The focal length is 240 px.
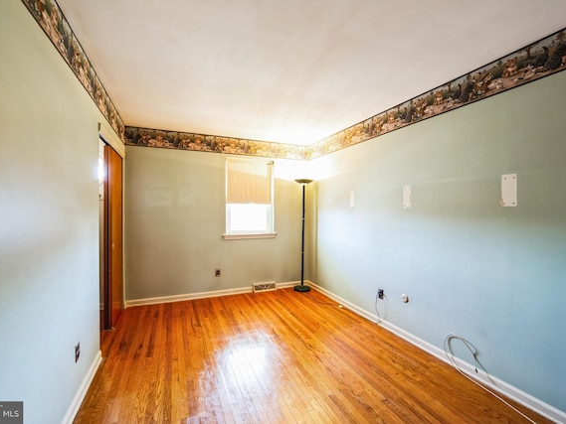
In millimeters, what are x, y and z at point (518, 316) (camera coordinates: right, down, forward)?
(1776, 791, 1926)

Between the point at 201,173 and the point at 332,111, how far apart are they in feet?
7.12

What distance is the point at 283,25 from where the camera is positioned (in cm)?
158

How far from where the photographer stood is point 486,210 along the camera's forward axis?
6.88 ft

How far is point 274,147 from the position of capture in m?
4.33

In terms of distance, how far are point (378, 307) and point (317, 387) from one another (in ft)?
4.84

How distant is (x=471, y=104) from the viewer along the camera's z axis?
2.20 meters

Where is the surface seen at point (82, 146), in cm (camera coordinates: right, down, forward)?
(-154, -50, 179)

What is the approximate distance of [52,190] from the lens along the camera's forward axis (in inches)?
53.0

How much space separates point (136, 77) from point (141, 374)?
262cm

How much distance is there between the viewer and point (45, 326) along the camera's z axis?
4.17ft

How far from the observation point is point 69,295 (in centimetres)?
158

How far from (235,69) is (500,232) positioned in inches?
100

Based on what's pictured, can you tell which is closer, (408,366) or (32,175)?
(32,175)

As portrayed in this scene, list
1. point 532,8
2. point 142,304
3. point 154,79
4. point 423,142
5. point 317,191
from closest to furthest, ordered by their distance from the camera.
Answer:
point 532,8
point 154,79
point 423,142
point 142,304
point 317,191

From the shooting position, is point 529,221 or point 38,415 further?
point 529,221

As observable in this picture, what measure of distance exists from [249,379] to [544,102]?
3.05m

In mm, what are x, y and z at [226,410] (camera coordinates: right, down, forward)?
(-404, 1400, 1695)

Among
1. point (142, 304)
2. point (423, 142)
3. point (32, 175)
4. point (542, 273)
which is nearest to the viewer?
point (32, 175)

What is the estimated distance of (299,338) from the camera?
8.92ft

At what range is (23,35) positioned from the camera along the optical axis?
108 cm

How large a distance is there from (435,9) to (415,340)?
2868 millimetres

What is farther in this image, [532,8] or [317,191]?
[317,191]
